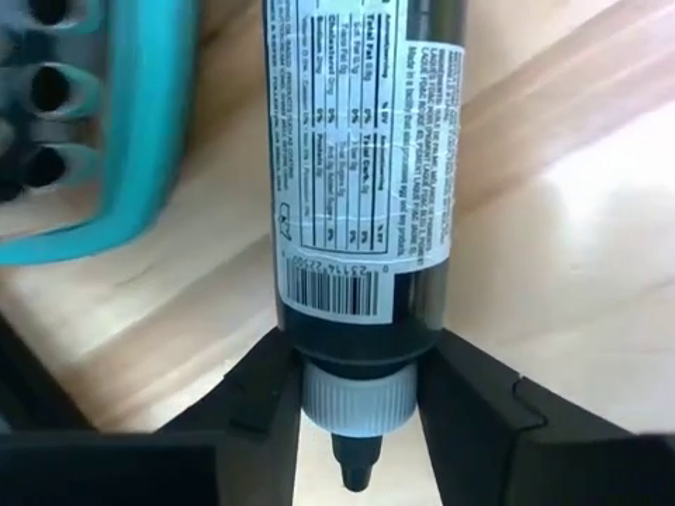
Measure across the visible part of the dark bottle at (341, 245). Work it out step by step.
True size ≈ 3.2 cm
Endpoints: (273, 245), (449, 245)
Apparent size = 449 − 273 = 176 px
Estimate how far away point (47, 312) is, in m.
0.138
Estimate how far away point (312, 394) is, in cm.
9.0
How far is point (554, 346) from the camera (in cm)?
10.6
